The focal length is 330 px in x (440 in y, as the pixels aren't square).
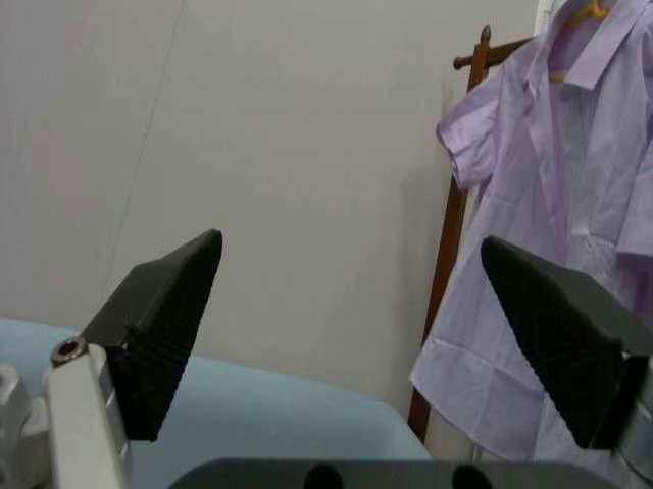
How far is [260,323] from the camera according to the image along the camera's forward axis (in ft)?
2.062

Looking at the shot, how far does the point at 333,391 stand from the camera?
69.9 centimetres

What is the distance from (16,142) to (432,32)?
2.877ft

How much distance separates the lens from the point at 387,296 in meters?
0.817

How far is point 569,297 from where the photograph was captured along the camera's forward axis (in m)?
0.088

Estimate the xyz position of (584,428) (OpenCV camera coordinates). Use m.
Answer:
(0.066, 0.035, 0.083)

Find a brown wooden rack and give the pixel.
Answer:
(449, 234)

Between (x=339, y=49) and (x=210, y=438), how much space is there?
61.6 cm

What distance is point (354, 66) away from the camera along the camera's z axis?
738 mm

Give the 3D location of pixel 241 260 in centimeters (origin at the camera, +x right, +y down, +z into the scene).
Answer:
(-14.9, 1.9, 60.2)

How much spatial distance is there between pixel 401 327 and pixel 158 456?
0.584 metres

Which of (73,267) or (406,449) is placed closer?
(73,267)

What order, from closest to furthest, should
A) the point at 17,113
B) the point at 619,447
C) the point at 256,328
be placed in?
1. the point at 619,447
2. the point at 17,113
3. the point at 256,328

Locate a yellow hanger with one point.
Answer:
[582, 11]

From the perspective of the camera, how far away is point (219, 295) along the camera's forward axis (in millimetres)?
583

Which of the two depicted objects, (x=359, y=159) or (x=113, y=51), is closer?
(x=113, y=51)

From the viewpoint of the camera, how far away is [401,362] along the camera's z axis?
864 mm

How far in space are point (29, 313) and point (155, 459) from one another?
22.6cm

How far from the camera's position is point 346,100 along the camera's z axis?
0.729 meters

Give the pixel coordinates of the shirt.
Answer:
(570, 205)
